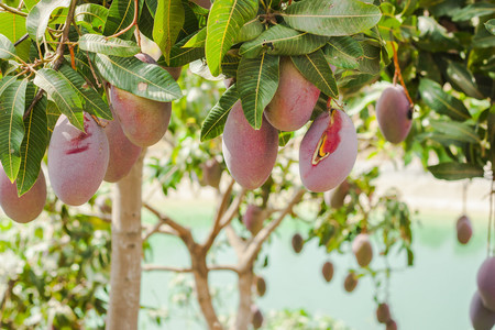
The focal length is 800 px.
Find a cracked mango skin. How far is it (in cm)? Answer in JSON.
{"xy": [328, 152], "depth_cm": 100.3}
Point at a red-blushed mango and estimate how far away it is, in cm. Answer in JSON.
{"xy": [77, 160], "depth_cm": 98.8}
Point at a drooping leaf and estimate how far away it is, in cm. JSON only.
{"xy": [33, 144], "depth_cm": 99.5}
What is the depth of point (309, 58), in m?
0.926
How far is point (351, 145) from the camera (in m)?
1.010
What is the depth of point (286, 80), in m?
0.939
